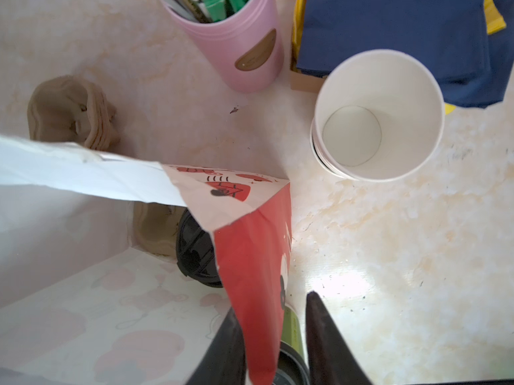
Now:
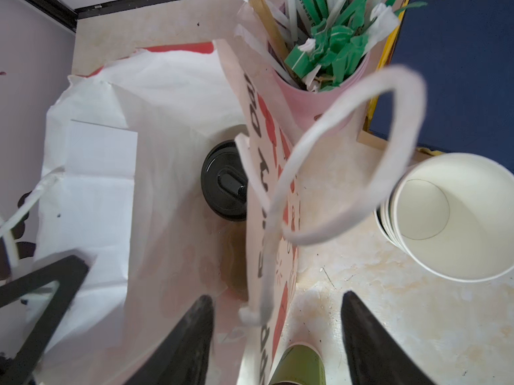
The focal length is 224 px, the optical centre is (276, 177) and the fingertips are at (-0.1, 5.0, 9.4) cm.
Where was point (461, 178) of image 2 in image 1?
[380, 87]
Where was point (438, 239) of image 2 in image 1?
[374, 159]
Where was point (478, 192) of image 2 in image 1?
[396, 95]
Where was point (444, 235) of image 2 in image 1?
[380, 152]
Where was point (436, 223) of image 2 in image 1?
[371, 144]
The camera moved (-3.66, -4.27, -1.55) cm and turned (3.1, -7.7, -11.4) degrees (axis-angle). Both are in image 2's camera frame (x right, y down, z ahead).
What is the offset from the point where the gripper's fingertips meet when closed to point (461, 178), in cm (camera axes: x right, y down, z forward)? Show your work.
Match in image 1: (380, 87)
Lens distortion: small, but non-square pixels can throw off triangulation
Estimated depth ~ 19.7 cm
Right of the camera = (x - centre x) * depth / focal length = (461 - 276) * 19.7 / 224 = 16.3 cm
Down from the camera = (y - centre y) * depth / focal length = (178 - 177) * 19.7 / 224 = 0.1 cm
Offset = (right, down, depth) - fingertips = (16.3, 0.1, 19.7) - (-0.1, 5.0, 9.4) = (16.4, -4.9, 10.3) cm
If I closed now, would that point be between the fingertips? no
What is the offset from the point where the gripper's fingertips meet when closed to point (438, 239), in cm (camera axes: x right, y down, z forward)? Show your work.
Match in image 1: (374, 159)
Lens distortion: small, but non-square pixels can throw off triangulation
Estimated depth ~ 23.2 cm
Right of the camera ~ 16.8 cm
Down from the camera ~ 6.1 cm
Offset = (right, down, depth) - fingertips = (16.8, 6.1, 23.2) - (-0.1, 5.0, 9.4) = (16.9, 1.1, 13.8) cm
If I closed now, would that point be between the fingertips? no
